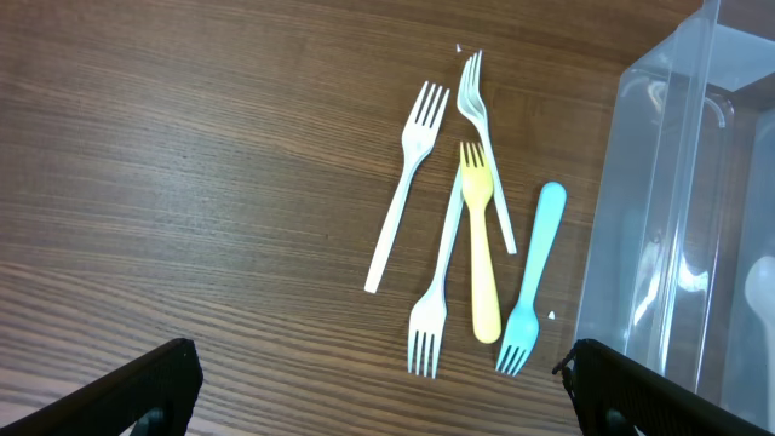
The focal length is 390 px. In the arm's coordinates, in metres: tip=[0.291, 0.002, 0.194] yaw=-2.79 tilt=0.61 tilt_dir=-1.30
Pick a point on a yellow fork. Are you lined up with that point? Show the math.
Yellow fork: at (475, 168)
Where the gripper would land if lowered vertically: (370, 302)
Error right in the picture ≈ 0.082 m
Error up in the picture ≈ 0.105 m
Picture right, in the arm's axes = (cos(yaw), sin(yaw)) = (cos(-2.79), sin(-2.79)) = (-0.939, -0.344)
Picture up, in the arm's axes = (-sin(yaw), cos(yaw)) = (0.344, -0.939)
Move = error right × picture right + error up × picture up = 0.082 × (-0.939, -0.344) + 0.105 × (0.344, -0.939) = (-0.041, -0.127) m
Target = tip + move = (0.291, 0.002) + (-0.041, -0.127) = (0.250, -0.125) m
Length of the move = √((-0.041)² + (-0.127)²) = 0.133 m
Lined up (within 0.02 m)? 0.133 ≥ 0.02, so no
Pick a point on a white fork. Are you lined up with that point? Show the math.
White fork: at (420, 131)
Where the gripper would land if lowered vertically: (370, 302)
Error right in the picture ≈ 0.038 m
Error up in the picture ≈ 0.135 m
Picture right, in the arm's axes = (cos(yaw), sin(yaw)) = (cos(-2.79), sin(-2.79)) = (-0.939, -0.344)
Picture up, in the arm's axes = (-sin(yaw), cos(yaw)) = (0.344, -0.939)
Move = error right × picture right + error up × picture up = 0.038 × (-0.939, -0.344) + 0.135 × (0.344, -0.939) = (0.011, -0.140) m
Target = tip + move = (0.291, 0.002) + (0.011, -0.140) = (0.302, -0.138) m
Length of the move = √(0.011² + (-0.140)²) = 0.140 m
Lined up (within 0.02 m)? 0.140 ≥ 0.02, so no
